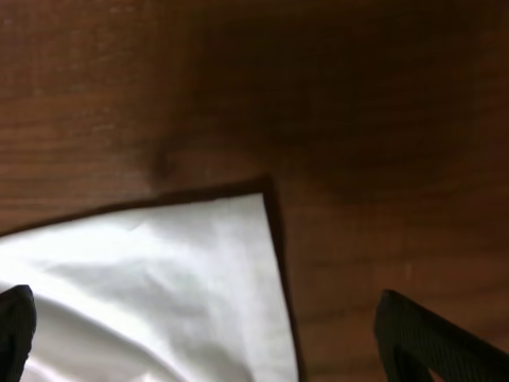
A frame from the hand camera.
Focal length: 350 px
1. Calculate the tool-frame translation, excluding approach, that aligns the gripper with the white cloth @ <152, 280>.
Left: 23 millimeters; down: 26 millimeters.
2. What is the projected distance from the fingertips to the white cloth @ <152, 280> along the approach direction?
46 millimeters.
